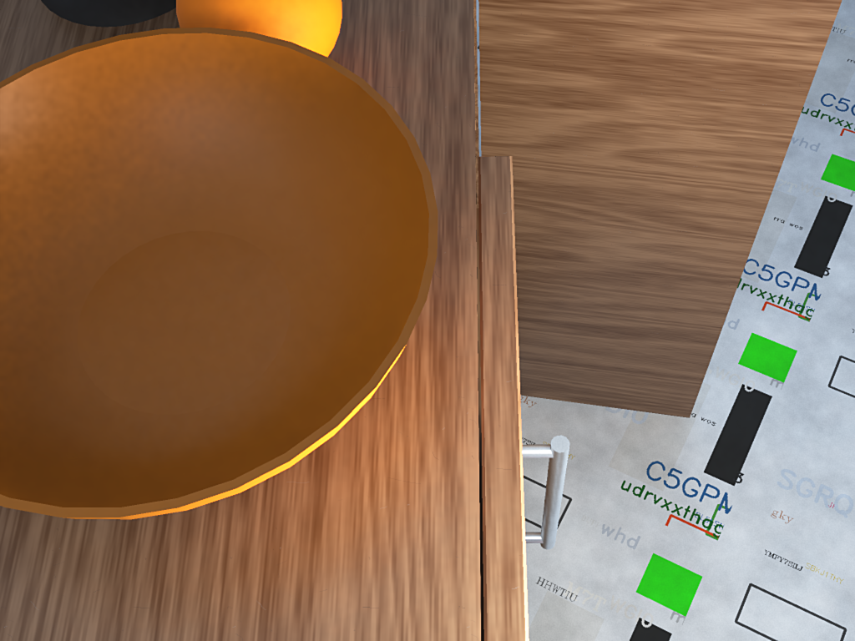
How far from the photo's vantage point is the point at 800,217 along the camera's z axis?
1153 millimetres

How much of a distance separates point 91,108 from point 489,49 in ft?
1.03

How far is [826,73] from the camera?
1.26 meters

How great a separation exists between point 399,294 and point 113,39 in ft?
0.50

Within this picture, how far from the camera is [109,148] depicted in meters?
0.41

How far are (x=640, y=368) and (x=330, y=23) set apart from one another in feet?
2.01

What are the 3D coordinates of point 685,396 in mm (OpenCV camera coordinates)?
(245, 73, 999)

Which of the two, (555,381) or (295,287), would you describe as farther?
(555,381)

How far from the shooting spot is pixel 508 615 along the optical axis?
0.33 meters

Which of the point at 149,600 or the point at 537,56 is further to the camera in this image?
the point at 537,56

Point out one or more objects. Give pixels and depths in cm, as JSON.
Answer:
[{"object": "bowl", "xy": [195, 266], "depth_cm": 40.5}]

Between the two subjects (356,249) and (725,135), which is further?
(725,135)

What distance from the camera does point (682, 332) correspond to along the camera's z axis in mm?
902

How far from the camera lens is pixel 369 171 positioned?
38.9cm

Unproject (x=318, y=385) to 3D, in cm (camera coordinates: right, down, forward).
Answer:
(-3.8, 2.3, 36.6)

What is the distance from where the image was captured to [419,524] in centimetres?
35.1

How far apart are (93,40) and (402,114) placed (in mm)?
151

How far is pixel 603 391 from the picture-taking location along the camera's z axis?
3.344 feet
